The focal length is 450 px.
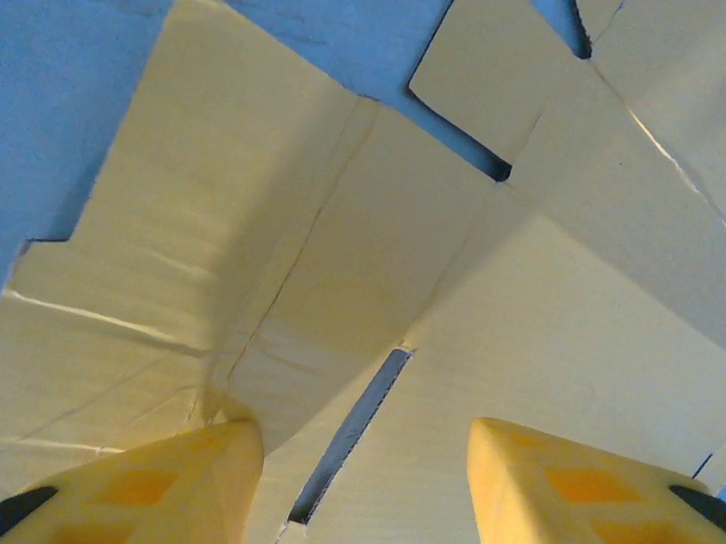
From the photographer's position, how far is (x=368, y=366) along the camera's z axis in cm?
9.2

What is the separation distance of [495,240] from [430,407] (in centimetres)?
4.2

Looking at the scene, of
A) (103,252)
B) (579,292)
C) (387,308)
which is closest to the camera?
(103,252)

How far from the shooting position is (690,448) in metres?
0.198

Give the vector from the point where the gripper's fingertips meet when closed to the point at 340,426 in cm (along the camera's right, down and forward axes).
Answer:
(-0.4, -0.2, 0.3)

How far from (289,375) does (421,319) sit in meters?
0.029

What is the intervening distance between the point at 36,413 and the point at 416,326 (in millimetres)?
69

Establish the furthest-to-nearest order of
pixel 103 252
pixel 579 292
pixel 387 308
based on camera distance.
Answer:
1. pixel 579 292
2. pixel 387 308
3. pixel 103 252

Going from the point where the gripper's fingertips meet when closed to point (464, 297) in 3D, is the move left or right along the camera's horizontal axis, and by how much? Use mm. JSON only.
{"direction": "right", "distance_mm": 22}

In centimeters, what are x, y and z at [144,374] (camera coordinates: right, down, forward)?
(-3.6, 1.7, 7.6)

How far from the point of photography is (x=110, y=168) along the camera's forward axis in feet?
0.202

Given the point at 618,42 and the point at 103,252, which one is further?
the point at 618,42

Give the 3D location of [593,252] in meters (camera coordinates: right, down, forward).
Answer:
(0.058, -0.005, 0.108)

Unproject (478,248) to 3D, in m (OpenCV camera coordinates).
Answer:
(0.025, -0.005, 0.091)

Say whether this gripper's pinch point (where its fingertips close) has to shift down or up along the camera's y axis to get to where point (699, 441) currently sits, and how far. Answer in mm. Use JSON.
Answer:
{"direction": "down", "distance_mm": 41}

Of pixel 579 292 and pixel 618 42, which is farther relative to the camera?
pixel 579 292

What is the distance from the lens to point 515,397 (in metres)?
0.120

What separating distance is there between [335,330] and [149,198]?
0.039m

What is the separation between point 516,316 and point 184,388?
7.4cm

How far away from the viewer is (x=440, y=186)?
8.1cm

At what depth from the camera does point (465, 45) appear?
0.076m

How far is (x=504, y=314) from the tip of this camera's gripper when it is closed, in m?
0.043

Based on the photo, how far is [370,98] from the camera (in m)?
0.073

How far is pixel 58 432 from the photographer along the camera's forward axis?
0.242 feet

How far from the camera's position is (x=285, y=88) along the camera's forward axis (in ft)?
0.220

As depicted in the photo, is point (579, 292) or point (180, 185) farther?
point (579, 292)

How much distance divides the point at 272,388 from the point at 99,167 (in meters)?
0.047
